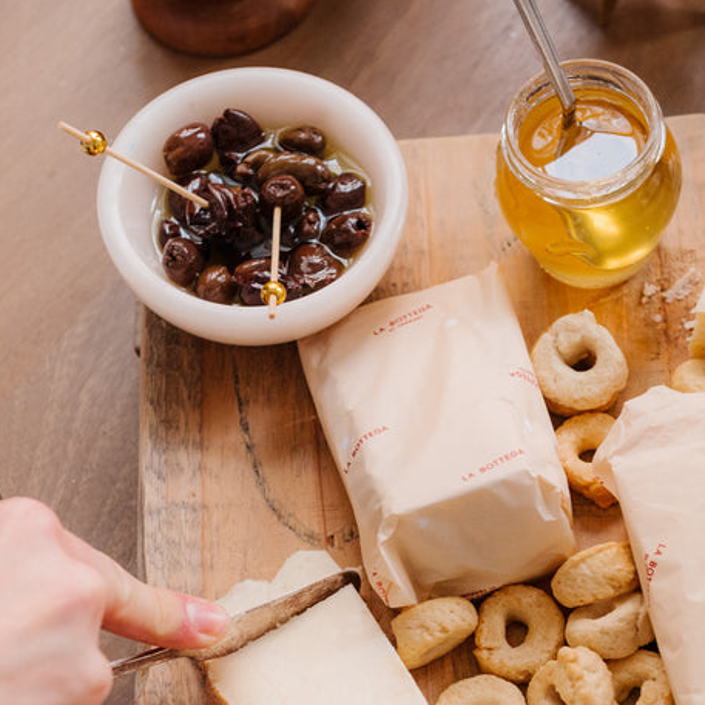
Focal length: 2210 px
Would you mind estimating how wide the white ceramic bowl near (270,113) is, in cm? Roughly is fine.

12 cm

